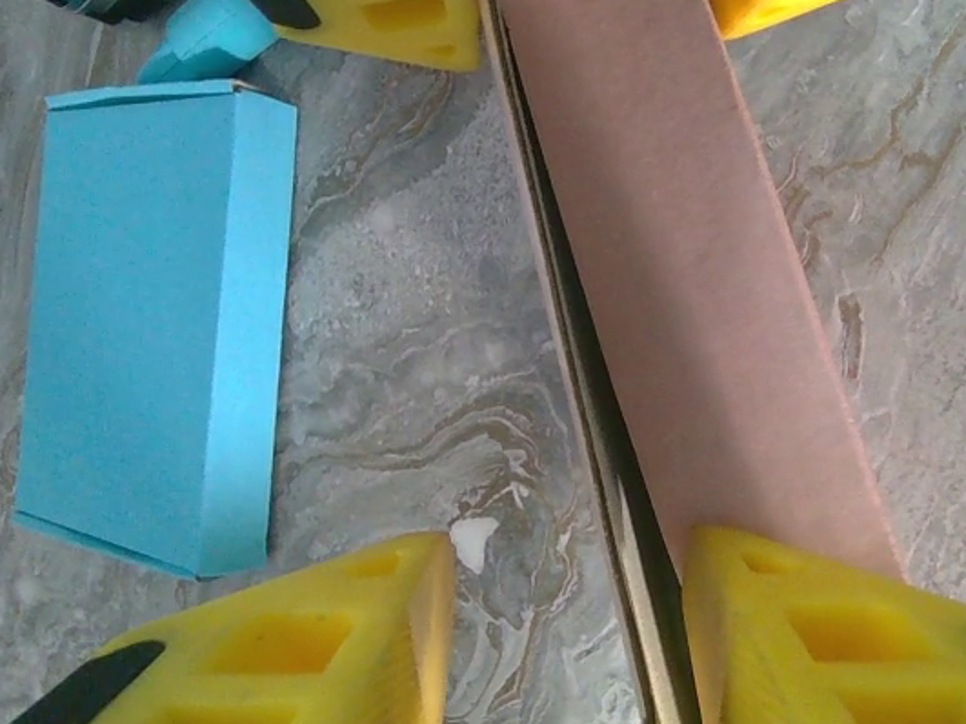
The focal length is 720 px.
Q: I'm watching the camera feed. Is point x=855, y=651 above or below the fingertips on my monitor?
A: Below
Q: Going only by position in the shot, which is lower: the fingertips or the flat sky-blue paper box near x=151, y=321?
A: The fingertips
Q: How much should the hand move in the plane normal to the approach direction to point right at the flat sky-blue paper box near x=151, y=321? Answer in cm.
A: Left by 17.3 centimetres and down by 6.3 centimetres
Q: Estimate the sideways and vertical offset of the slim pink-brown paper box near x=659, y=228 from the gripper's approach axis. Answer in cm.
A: Right by 1.2 centimetres and up by 3.9 centimetres
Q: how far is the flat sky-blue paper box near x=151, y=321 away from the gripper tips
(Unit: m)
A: 0.267 metres
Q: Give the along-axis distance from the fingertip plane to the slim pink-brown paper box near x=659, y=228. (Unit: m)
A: 0.022 metres
